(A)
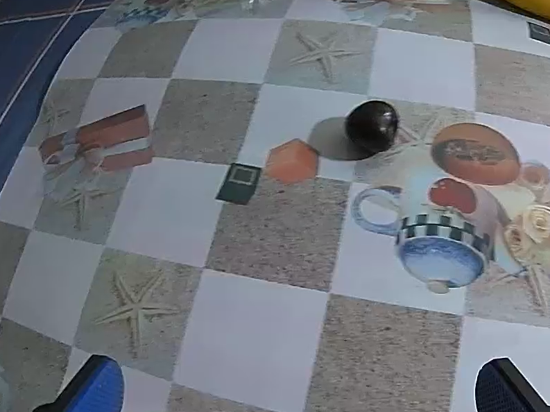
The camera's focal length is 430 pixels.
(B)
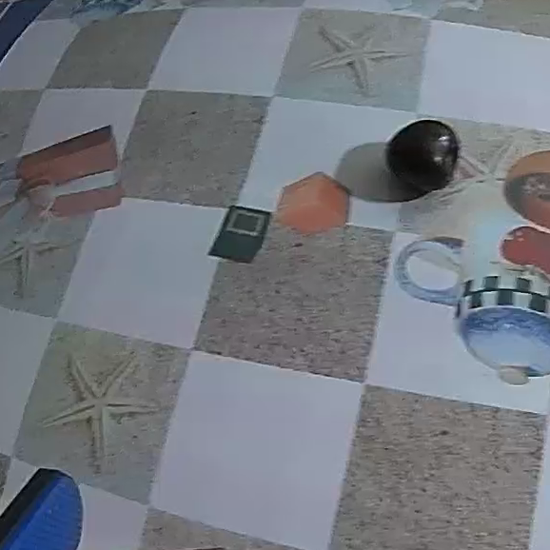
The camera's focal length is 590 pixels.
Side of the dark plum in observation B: right.
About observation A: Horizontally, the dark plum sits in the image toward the right.
